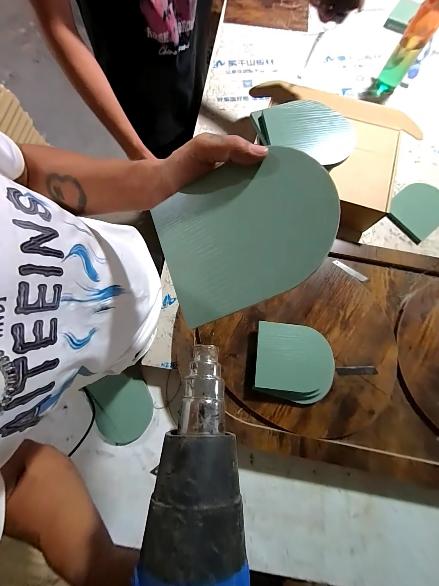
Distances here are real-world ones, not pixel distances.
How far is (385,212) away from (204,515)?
0.69 meters

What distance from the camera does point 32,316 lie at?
0.637 feet

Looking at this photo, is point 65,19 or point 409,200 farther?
point 409,200

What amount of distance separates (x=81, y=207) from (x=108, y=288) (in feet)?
0.40

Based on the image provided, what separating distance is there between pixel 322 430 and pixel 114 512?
1.656ft

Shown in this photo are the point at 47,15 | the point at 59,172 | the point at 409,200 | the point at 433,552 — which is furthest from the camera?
the point at 409,200

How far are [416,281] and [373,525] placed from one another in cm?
61.3

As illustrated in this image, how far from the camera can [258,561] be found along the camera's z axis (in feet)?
1.76

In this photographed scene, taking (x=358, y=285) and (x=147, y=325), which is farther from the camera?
(x=358, y=285)

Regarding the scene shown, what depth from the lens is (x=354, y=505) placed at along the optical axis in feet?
1.77

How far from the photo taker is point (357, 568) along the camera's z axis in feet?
1.67

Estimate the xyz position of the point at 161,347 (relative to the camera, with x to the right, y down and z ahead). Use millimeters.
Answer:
(-150, 141, 586)

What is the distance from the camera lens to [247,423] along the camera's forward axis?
53.0 centimetres

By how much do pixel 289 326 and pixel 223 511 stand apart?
1.424 ft

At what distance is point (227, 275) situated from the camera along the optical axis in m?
0.23

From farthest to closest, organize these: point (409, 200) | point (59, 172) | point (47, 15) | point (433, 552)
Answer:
point (409, 200) → point (433, 552) → point (47, 15) → point (59, 172)

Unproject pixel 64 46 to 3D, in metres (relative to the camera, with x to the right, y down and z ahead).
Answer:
(-0.308, -0.491, 0.449)

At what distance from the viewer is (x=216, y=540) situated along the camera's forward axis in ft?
0.44

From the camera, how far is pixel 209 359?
0.20 m

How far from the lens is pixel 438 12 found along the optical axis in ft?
2.01

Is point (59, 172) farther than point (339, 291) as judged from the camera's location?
No

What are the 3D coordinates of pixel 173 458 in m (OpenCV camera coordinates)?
(-0.032, 0.115, 0.157)
